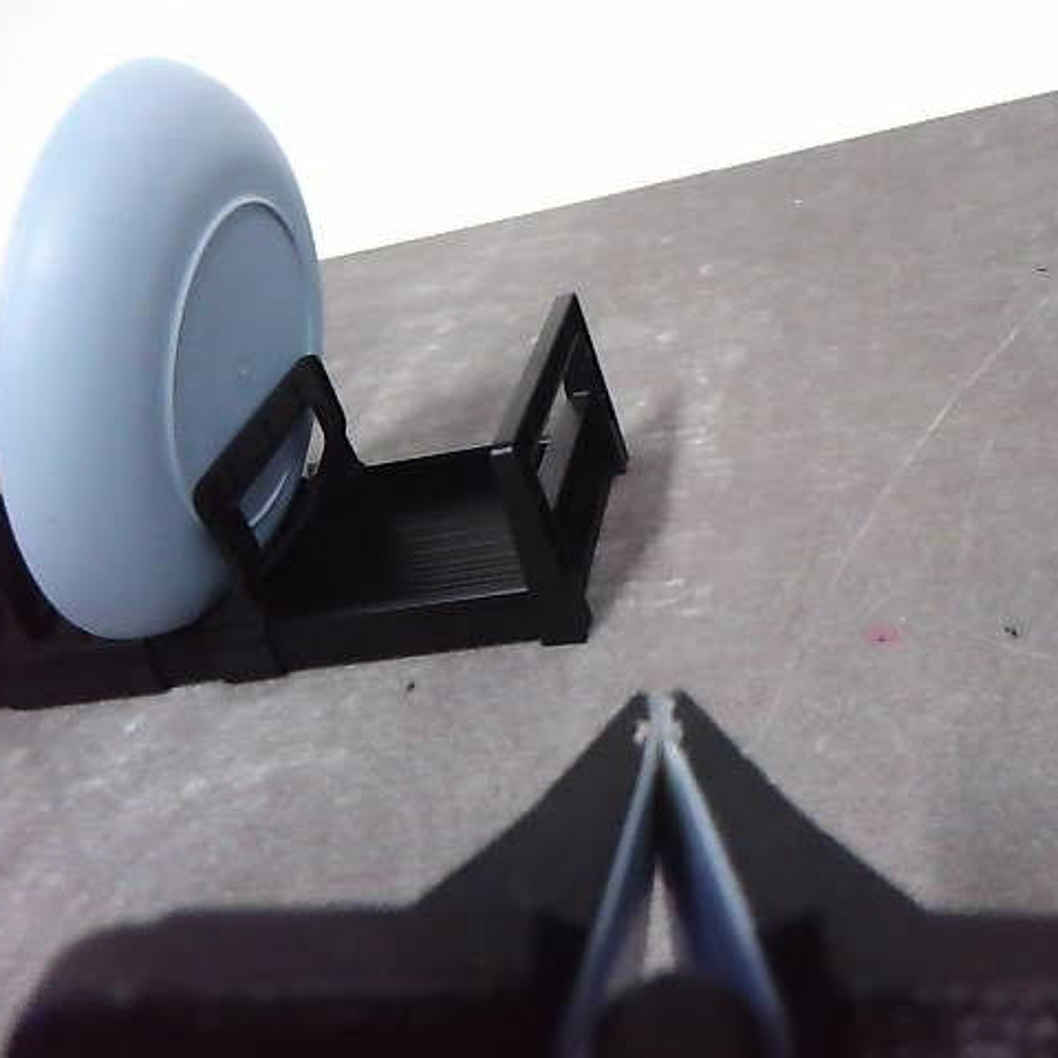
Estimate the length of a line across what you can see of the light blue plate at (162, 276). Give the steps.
True size ≈ 17.2 cm
Edge pixels: (44, 591), (240, 102)
Apparent size = sqrt((240 - 44)^2 + (591 - 102)^2) = 527 px
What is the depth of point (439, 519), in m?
0.418
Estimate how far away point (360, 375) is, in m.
0.589
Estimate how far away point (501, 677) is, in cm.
33.4
